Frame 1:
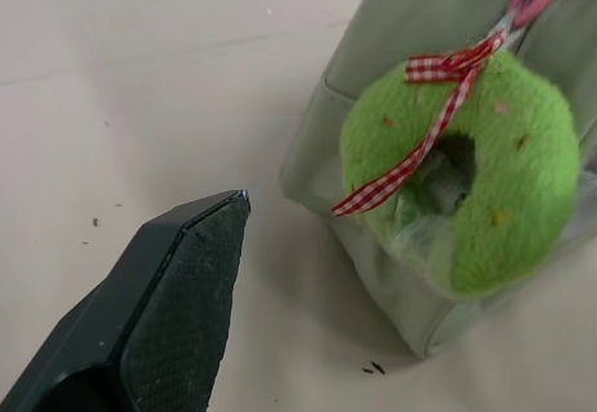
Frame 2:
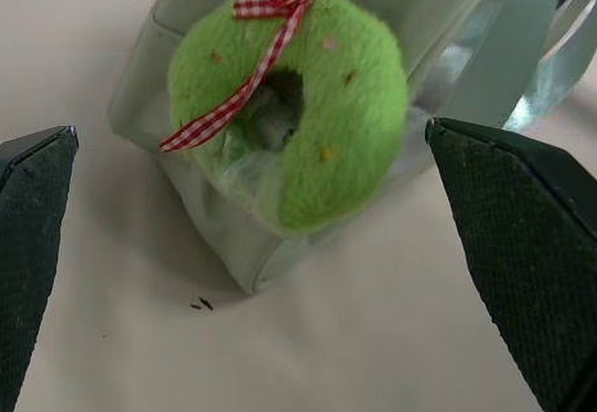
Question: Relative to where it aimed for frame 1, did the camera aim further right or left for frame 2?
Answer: right

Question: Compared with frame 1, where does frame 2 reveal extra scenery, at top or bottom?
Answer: bottom

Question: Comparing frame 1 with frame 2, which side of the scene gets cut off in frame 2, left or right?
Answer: left

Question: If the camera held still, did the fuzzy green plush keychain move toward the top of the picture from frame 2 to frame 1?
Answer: no

